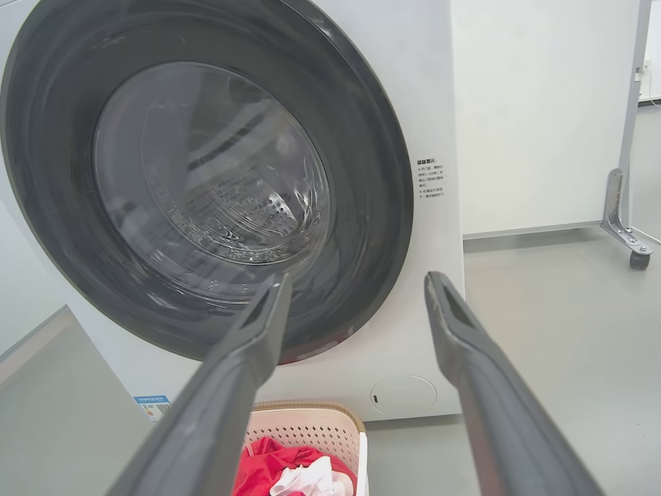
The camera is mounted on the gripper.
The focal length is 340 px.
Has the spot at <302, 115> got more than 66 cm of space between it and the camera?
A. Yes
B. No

B

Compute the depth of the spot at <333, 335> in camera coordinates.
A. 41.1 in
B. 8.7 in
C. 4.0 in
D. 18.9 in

D

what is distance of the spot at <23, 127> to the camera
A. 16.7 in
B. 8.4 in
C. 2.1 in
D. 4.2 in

A

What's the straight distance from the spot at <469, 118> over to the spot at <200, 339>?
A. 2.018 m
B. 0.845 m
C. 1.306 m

B

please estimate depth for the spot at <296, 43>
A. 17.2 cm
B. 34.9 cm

B

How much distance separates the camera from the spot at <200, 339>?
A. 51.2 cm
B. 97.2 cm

A

